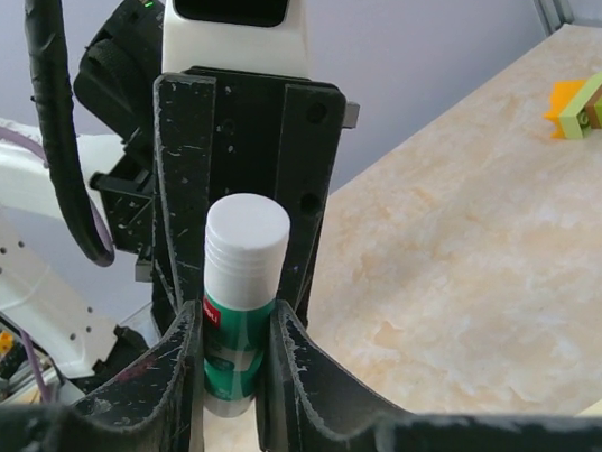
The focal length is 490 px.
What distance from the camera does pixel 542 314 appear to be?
42.8cm

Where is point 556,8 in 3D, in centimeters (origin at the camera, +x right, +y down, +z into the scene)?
(38.5, -33.0, 78.3)

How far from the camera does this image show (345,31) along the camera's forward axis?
748 millimetres

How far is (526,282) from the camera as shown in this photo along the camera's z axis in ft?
1.516

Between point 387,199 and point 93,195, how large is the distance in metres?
0.460

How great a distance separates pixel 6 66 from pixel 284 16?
0.644 metres

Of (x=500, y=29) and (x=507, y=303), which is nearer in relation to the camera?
(x=507, y=303)

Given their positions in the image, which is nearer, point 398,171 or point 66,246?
point 398,171

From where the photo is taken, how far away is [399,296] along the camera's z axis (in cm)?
53.7

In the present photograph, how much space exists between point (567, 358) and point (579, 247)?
116 millimetres

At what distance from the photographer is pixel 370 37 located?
761 mm

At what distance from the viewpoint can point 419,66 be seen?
2.618ft

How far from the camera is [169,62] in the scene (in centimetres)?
18.6

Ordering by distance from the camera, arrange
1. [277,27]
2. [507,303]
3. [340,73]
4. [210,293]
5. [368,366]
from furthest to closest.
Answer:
[340,73]
[368,366]
[507,303]
[277,27]
[210,293]

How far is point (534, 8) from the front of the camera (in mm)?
800

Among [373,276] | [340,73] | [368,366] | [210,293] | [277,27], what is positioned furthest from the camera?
[340,73]

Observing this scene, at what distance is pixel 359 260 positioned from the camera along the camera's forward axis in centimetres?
62.3

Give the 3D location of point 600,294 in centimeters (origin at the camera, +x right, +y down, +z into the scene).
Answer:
(24.2, 5.6, 41.4)

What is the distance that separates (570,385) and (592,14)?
1.957 feet

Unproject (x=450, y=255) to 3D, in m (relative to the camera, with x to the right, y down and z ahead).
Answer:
(0.160, 0.032, 0.542)

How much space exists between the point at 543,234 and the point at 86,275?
698mm

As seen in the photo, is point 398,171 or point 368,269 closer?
point 368,269

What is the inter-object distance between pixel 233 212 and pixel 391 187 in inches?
23.89
